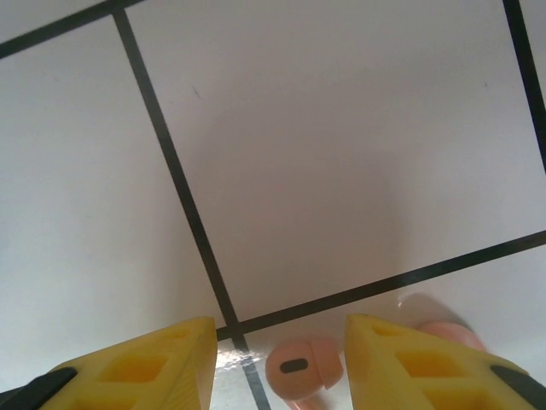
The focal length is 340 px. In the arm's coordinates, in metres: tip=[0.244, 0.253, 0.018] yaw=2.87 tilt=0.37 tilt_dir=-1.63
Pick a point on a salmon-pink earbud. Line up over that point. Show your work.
Salmon-pink earbud: pixel (303, 369)
Spot straight below the gripper: (282, 319)
Gap right in the image ~ 0.007 m
Gap up in the image ~ -0.009 m
Image right, in the arm's axes = (cos(yaw), sin(yaw)) = (cos(2.87), sin(2.87)) = (-0.963, 0.268)
Image up, in the arm's axes = (-sin(yaw), cos(yaw)) = (-0.268, -0.963)
Move = gap right * image right + gap up * image up = 0.007 * (-0.963, 0.268) + (-0.009) * (-0.268, -0.963) = (-0.004, 0.011) m
Target = tip + move = (0.244, 0.253) + (-0.004, 0.011) = (0.240, 0.264) m
Distance to move = sqrt((-0.004)**2 + 0.011**2) = 0.012 m
Lined up already (within 0.02 m)? 0.012 < 0.02, so yes
